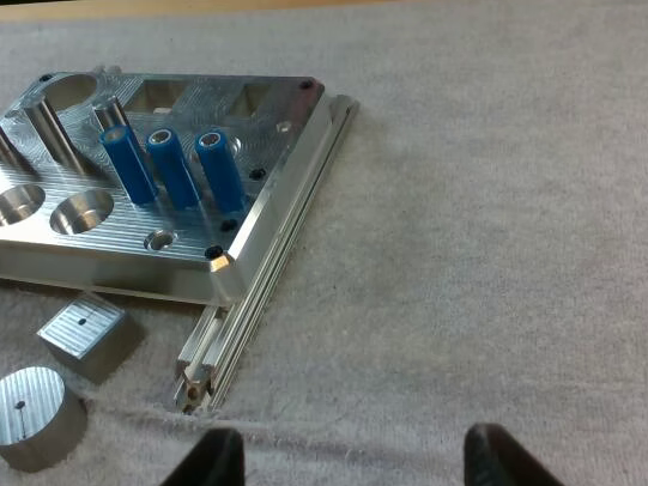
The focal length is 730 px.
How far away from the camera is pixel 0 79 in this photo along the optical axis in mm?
724

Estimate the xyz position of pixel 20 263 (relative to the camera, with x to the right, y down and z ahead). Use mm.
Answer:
(-190, 13, 457)

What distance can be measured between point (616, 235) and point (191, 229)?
0.251 m

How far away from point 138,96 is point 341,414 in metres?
0.296

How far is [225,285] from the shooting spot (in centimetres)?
41.0

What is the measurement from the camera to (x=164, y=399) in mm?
410

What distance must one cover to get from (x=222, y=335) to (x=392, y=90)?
276 mm

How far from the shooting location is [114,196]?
458 millimetres

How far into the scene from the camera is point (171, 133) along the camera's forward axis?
41.3cm

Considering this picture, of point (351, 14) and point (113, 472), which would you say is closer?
point (113, 472)

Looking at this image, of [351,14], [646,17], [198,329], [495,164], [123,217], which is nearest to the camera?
[198,329]

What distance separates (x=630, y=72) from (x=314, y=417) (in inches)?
14.07

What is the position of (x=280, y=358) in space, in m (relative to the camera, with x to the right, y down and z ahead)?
(-0.025, 0.066, 0.416)

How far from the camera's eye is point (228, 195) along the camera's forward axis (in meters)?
0.424

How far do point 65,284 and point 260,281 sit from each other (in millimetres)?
126

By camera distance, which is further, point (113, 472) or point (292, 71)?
point (292, 71)

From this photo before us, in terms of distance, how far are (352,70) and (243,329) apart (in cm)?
28.9

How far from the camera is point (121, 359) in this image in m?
0.434

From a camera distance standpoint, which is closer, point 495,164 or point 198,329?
point 198,329

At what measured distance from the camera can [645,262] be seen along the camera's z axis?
0.419m

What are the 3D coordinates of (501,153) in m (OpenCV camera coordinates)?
(0.122, -0.061, 0.509)

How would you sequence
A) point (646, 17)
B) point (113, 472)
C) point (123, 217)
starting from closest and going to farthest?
point (113, 472) < point (123, 217) < point (646, 17)

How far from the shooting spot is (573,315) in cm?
40.1
